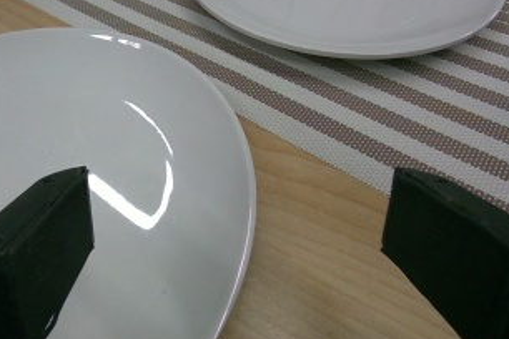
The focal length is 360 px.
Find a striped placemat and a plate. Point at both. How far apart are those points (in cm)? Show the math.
Striped placemat: pixel (449, 113), depth ≈ 18.0 cm
Plate: pixel (356, 9), depth ≈ 22.9 cm
Difference in the image plane ≈ 7.8 cm
Depth difference = 22.9 − 18.0 = 4.9 cm
Distance = √(difference in the image plane² + depth difference²) = √(7.8² + 4.9²) = 9.2 cm
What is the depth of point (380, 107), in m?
0.185
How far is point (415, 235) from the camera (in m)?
0.084
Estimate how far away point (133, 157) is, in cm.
16.4
